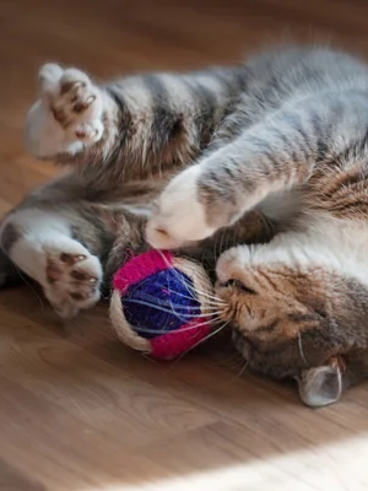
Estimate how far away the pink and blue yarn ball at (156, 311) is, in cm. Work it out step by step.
Edges: (163, 251), (163, 360)
Real size ≈ 6.7 cm
Size in the image = 360 - 251 = 109 px
Focal length ≈ 2050 px
Depth = focal length · real size / size in the image = 2050 · 6.7 / 109 = 126.0 cm
